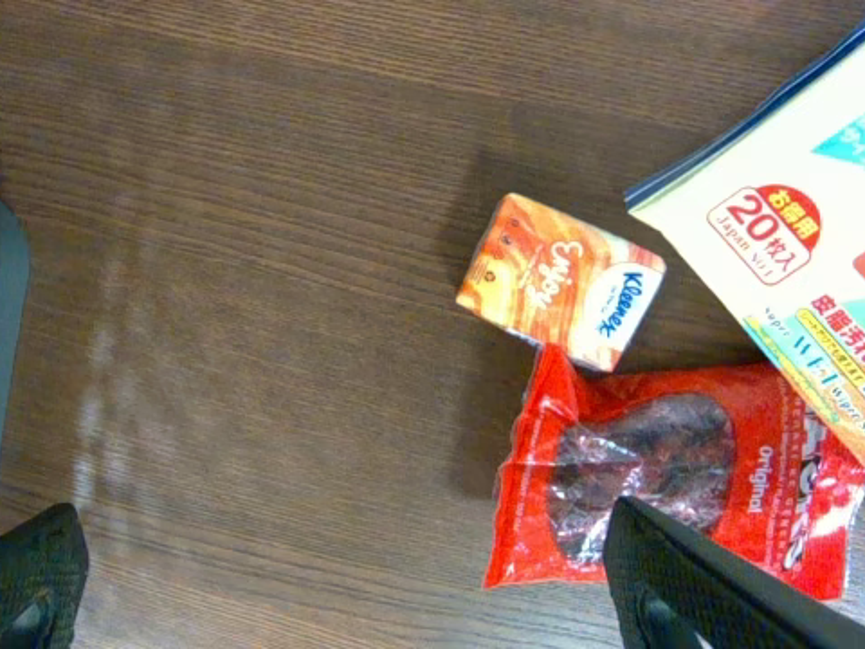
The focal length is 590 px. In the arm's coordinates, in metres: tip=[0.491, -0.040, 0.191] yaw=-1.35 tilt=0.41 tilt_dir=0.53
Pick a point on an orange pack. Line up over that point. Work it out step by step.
Orange pack: at (561, 282)
Going straight down, the gripper lands at: (400, 369)
Error right in the picture ~ 0.070 m
Error up in the picture ~ 0.044 m
Picture right, in the arm's axes = (cos(yaw), sin(yaw)) = (cos(-1.35), sin(-1.35)) = (0.219, -0.976)
Picture up, in the arm's axes = (-sin(yaw), cos(yaw)) = (0.976, 0.219)
Move = error right * picture right + error up * picture up = 0.070 * (0.219, -0.976) + 0.044 * (0.976, 0.219) = (0.058, -0.059) m
New position = tip + move = (0.491, -0.040) + (0.058, -0.059) = (0.549, -0.099) m
Length of the move = sqrt(0.058**2 + (-0.059)**2) = 0.083 m
Lined up before the move (within 0.02 m)? 0.083 >= 0.02, so no
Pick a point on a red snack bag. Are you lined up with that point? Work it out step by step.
Red snack bag: at (701, 440)
Going straight down, the gripper lands at: (400, 369)
Error right in the picture ~ 0.129 m
Error up in the picture ~ -0.023 m
Picture right, in the arm's axes = (cos(yaw), sin(yaw)) = (cos(-1.35), sin(-1.35)) = (0.219, -0.976)
Picture up, in the arm's axes = (-sin(yaw), cos(yaw)) = (0.976, 0.219)
Move = error right * picture right + error up * picture up = 0.129 * (0.219, -0.976) + (-0.023) * (0.976, 0.219) = (0.006, -0.131) m
New position = tip + move = (0.491, -0.040) + (0.006, -0.131) = (0.497, -0.171) m
Length of the move = sqrt(0.006**2 + (-0.131)**2) = 0.131 m
Lined up (within 0.02 m)? 0.131 >= 0.02, so no
